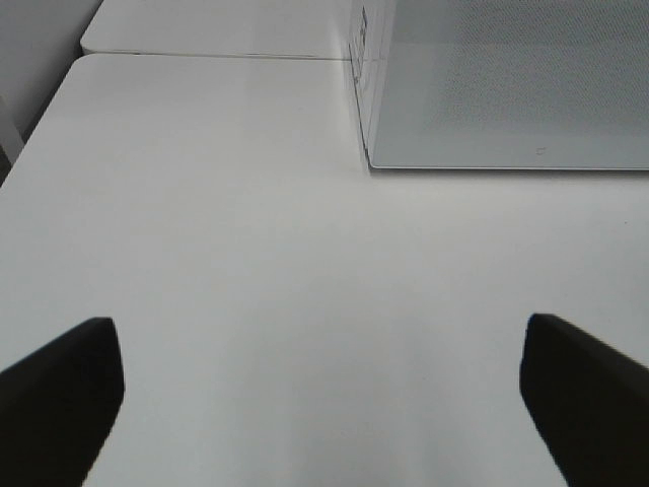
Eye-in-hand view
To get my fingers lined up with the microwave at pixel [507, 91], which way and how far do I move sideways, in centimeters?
Right by 17.0 centimeters.
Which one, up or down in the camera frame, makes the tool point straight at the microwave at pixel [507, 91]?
Up.
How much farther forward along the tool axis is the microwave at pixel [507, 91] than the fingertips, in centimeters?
Approximately 35.7 centimeters.
